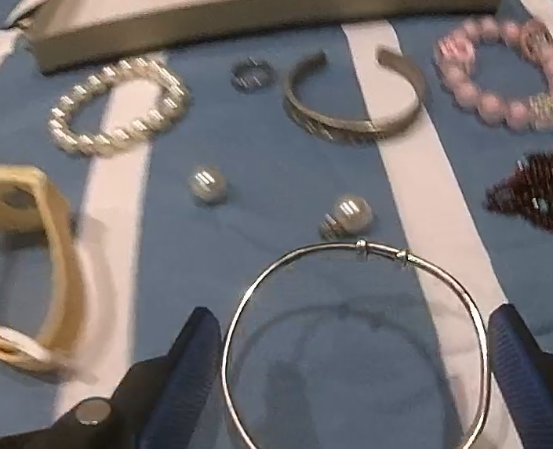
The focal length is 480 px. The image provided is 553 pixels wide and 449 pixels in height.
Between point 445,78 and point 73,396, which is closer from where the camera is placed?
point 73,396

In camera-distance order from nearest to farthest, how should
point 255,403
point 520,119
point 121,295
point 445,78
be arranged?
1. point 255,403
2. point 121,295
3. point 520,119
4. point 445,78

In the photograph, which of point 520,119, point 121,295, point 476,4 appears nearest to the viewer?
point 121,295

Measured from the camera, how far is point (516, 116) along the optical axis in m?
0.198

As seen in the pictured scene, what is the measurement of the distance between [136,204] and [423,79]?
0.475 ft

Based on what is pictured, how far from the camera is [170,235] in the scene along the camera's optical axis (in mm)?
187

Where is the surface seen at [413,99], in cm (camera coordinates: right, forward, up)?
(6.6, 22.1, 6.0)

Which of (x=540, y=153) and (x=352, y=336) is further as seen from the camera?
(x=540, y=153)

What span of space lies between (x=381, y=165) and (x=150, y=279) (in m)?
0.104

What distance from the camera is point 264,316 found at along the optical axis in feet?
0.532

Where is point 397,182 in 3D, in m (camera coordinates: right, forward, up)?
(0.049, 0.191, 0.017)

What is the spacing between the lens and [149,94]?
24.2 centimetres

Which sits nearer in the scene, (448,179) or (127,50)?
(448,179)

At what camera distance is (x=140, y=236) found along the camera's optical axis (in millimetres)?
188

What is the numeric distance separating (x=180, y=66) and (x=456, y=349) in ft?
0.661

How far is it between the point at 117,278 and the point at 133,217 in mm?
29

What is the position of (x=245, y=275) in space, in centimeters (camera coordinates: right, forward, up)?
(-1.1, 17.3, -1.8)

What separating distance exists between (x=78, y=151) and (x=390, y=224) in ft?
0.494

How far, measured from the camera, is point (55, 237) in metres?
0.157

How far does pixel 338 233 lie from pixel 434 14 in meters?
0.178

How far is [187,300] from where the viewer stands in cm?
16.9

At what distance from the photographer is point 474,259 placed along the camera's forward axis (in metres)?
0.166

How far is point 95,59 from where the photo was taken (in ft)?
0.869
